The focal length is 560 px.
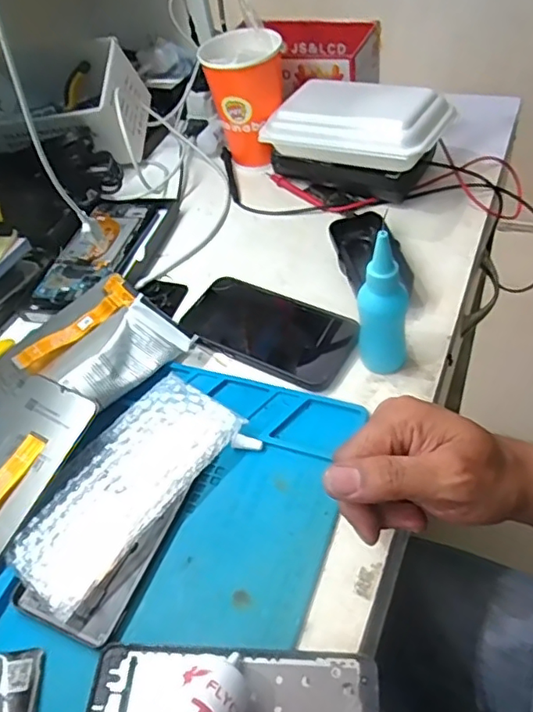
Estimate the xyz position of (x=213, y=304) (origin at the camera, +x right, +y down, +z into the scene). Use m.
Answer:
(-0.047, -0.046, 0.507)

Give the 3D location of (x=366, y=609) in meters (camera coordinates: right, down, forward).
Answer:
(0.060, 0.151, 0.338)

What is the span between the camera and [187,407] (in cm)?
42.7

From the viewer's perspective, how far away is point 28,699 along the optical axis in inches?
12.88

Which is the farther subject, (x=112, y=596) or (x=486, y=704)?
(x=486, y=704)

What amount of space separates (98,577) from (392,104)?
48.5 centimetres

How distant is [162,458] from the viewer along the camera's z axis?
0.401 m

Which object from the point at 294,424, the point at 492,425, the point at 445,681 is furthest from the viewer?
the point at 492,425

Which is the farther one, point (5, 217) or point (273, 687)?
point (5, 217)

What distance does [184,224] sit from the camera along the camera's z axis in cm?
61.5

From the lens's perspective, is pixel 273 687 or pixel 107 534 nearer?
pixel 273 687

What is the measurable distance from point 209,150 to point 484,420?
3.159 ft

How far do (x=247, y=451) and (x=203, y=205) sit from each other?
12.94 inches

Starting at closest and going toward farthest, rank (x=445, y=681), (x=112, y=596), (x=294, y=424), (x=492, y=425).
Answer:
(x=112, y=596) → (x=294, y=424) → (x=445, y=681) → (x=492, y=425)

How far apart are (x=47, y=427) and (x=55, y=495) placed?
0.165ft

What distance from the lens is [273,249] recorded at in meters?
0.567

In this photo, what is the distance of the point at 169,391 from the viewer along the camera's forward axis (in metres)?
0.442

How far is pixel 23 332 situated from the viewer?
1.743ft

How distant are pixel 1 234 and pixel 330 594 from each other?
1.605 ft

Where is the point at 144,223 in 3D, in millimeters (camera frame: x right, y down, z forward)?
(-130, -141, 602)

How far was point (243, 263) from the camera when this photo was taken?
0.567m

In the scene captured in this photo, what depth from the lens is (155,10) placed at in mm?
800

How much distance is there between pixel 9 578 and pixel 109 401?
14.0 centimetres
